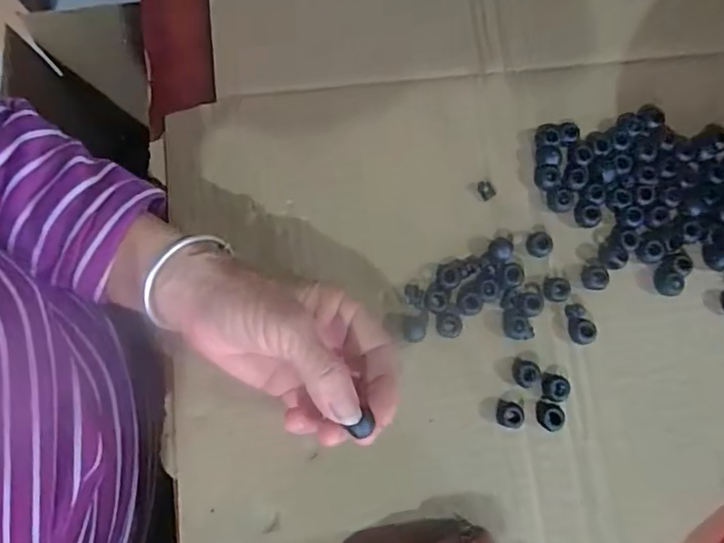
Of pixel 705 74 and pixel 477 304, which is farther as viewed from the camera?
pixel 705 74

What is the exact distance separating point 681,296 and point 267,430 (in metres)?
0.266

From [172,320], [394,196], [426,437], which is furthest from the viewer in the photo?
[394,196]

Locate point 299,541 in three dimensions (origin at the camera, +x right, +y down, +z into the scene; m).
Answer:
(-0.035, 0.153, 0.301)

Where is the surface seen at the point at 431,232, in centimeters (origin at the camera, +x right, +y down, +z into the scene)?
(4.4, -2.5, 33.9)

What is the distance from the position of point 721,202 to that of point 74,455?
15.91 inches

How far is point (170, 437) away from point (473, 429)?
0.181 meters

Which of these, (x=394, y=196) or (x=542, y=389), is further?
(x=394, y=196)

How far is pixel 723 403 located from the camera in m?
0.317

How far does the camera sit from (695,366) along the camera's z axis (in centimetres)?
32.3

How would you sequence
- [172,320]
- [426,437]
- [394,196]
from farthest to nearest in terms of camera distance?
1. [394,196]
2. [426,437]
3. [172,320]

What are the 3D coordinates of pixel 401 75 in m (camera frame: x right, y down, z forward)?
(0.027, -0.133, 0.359)

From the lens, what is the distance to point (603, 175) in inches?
13.22

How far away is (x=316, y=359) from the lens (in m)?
0.258

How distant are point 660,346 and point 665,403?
0.112 ft

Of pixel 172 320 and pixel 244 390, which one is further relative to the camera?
pixel 244 390

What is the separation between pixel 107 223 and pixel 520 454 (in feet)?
0.869

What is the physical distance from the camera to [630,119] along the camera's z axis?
34.4 cm

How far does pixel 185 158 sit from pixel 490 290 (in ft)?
0.705

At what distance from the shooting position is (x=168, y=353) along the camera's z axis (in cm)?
32.1

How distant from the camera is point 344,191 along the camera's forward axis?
347 mm

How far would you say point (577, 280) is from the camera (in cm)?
33.0

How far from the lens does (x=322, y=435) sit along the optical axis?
0.263 m
